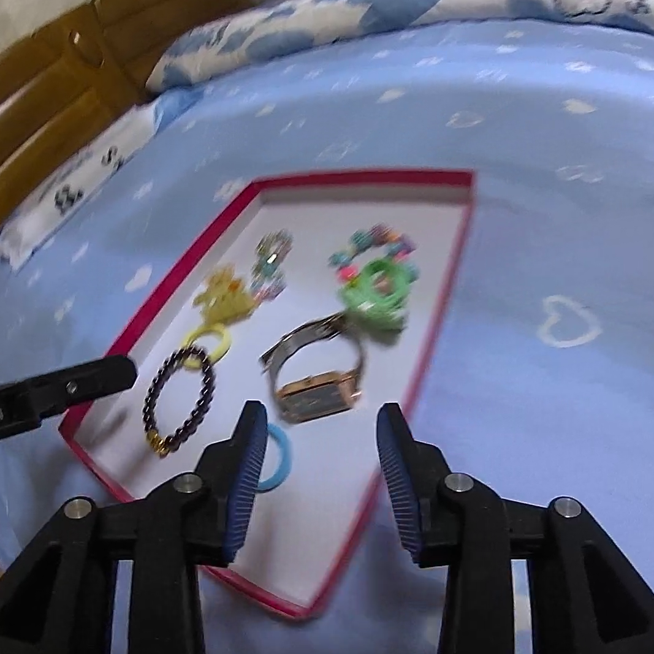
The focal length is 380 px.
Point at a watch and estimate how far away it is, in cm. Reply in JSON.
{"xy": [307, 398], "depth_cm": 18.1}
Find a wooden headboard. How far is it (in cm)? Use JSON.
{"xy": [86, 69], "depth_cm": 92.2}
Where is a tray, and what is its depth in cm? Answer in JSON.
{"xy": [304, 531], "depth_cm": 15.1}
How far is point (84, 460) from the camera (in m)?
0.19
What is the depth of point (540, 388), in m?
0.16
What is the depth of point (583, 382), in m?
0.15
